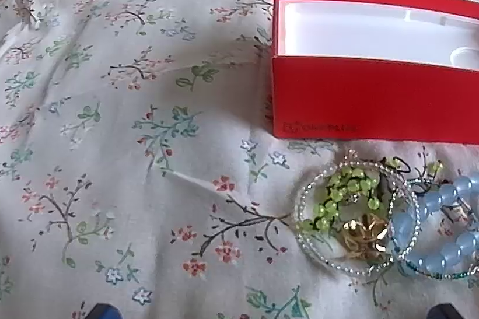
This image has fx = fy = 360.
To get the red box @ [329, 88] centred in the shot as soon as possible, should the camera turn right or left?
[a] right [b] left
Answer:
a
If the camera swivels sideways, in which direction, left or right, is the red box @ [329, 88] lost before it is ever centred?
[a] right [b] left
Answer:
b
